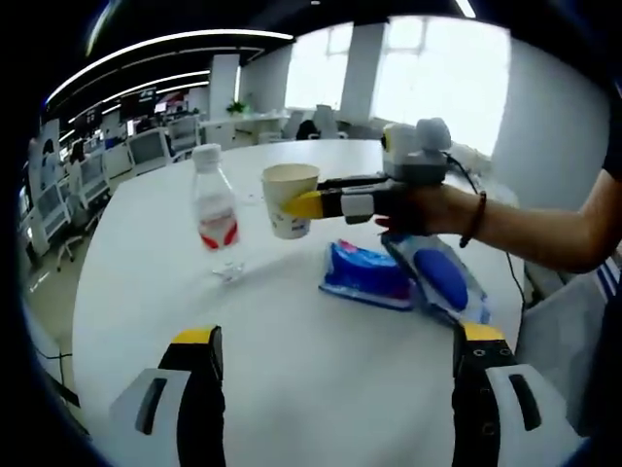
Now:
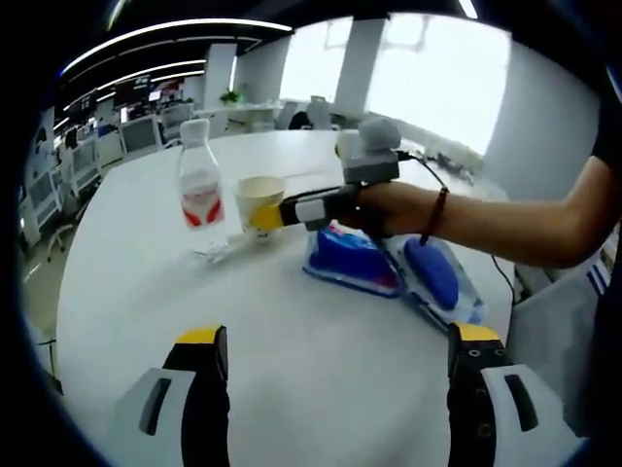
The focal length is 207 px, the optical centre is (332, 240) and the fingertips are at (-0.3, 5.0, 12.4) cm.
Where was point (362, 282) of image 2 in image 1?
[376, 297]
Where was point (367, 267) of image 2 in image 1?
[382, 282]
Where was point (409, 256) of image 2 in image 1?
[421, 268]
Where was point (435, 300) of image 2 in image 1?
[447, 302]
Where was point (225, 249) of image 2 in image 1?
[242, 269]
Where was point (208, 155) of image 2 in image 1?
[221, 179]
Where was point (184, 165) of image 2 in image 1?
[198, 189]
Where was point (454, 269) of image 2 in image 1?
[461, 273]
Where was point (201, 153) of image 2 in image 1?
[215, 178]
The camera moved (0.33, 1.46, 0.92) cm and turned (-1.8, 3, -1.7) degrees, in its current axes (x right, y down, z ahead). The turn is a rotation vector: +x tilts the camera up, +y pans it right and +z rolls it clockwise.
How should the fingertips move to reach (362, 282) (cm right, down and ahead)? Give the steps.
In image 1: (376, 297)
Lens distortion: small
Without the rotation = (376, 297) rotated by (1.8, -3, 1.7) degrees = (363, 291)
Parallax in y = 291 − 282 = 9 px, too small to triangulate
Depth by eye ≈ 25.9 cm
Right of the camera ≈ 3.8 cm
Down from the camera ≈ 5.4 cm
From the fingertips = (right, down, depth) − fingertips = (3.8, 5.4, 25.9) − (-0.3, 5.0, 12.4) = (4.1, 0.4, 13.5) cm
Would closing now pinch that exact spot? no
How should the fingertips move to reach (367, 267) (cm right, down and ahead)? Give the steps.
In image 1: (382, 282)
Lens distortion: small
Without the rotation = (382, 282) rotated by (1.8, -3, 1.7) degrees = (369, 276)
Parallax in y = 276 − 267 = 9 px, too small to triangulate
Depth by eye ≈ 27.5 cm
Right of the camera ≈ 4.8 cm
Down from the camera ≈ 3.6 cm
From the fingertips = (right, down, depth) − fingertips = (4.8, 3.6, 27.5) − (-0.3, 5.0, 12.4) = (5.1, -1.4, 15.1) cm
Would closing now pinch that exact spot? no
